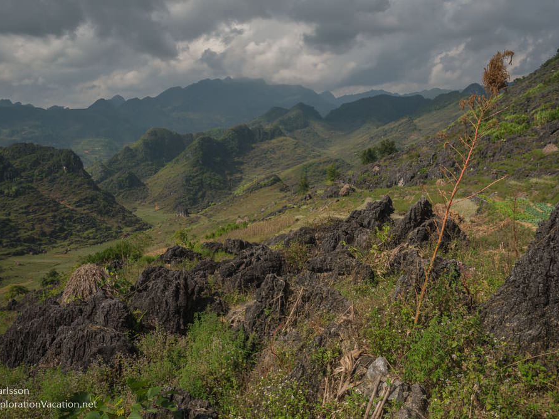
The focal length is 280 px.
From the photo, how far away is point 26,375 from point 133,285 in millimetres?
4667

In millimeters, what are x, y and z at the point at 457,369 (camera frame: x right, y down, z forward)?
(2334, 2118, 3860)

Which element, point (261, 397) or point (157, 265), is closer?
point (261, 397)

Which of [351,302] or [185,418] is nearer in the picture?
[185,418]

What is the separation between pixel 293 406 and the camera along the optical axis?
411cm

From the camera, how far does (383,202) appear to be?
14.5m

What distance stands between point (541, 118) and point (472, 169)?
11.2 meters

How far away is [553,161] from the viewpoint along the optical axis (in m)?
23.2

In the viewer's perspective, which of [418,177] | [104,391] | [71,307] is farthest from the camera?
[418,177]

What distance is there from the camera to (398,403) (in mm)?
3581

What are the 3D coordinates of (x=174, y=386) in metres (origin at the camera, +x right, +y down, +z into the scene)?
(-1.94, 3.24, 5.10)

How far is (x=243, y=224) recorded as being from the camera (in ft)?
106

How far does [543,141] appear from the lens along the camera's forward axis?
97.1 ft

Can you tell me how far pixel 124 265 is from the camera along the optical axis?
1526 cm

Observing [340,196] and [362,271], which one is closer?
[362,271]

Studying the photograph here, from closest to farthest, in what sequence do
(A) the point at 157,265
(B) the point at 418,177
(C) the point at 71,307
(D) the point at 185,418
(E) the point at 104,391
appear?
(D) the point at 185,418, (E) the point at 104,391, (C) the point at 71,307, (A) the point at 157,265, (B) the point at 418,177

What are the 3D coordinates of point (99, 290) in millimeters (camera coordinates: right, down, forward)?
(-6110, 2756, 9301)

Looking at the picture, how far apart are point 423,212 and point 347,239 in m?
3.16

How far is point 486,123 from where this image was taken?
166 inches

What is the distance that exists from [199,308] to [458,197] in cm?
1720

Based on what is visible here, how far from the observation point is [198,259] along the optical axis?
14888 mm

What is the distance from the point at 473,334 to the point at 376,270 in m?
4.05

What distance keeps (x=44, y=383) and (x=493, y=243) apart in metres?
12.0
